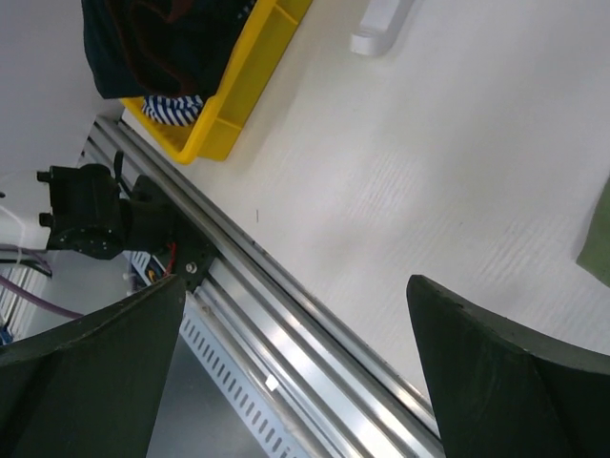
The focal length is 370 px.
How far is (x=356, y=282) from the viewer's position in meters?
0.330

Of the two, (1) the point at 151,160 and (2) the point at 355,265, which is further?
(1) the point at 151,160

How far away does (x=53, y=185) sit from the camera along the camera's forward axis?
36.4cm

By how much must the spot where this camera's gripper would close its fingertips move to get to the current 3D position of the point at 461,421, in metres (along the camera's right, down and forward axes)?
(0.047, 0.032, -0.048)

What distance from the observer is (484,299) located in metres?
0.269

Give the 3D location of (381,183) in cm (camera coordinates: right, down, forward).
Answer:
(6.7, -4.2, 32.5)

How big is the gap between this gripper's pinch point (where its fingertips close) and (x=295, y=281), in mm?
225

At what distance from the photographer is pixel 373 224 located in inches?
12.86

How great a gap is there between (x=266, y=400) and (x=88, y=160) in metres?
0.537

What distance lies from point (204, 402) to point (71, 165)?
0.509 metres

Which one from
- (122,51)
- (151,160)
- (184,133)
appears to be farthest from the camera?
(151,160)

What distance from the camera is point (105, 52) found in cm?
36.1

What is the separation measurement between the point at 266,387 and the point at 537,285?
0.263 metres

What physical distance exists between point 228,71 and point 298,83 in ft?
0.246

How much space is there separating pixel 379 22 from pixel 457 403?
12.40 inches

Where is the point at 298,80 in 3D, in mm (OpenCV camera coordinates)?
(-6, -159, 392)

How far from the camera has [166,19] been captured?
0.333 m

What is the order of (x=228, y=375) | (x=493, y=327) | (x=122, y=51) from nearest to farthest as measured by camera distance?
(x=493, y=327), (x=122, y=51), (x=228, y=375)

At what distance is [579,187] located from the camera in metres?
0.242

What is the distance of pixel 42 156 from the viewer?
2.078 feet

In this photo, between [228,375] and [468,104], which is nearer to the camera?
[468,104]

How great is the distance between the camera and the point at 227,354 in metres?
0.412

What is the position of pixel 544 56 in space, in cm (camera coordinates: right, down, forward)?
(17.0, -12.4, 26.1)

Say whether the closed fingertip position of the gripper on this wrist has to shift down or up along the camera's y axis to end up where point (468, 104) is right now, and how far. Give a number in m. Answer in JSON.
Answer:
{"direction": "up", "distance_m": 0.119}

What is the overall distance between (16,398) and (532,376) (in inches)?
3.62

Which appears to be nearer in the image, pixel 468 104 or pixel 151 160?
pixel 468 104

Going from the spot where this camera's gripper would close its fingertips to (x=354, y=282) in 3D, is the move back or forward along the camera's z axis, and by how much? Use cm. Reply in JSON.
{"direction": "forward", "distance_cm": 18.3}
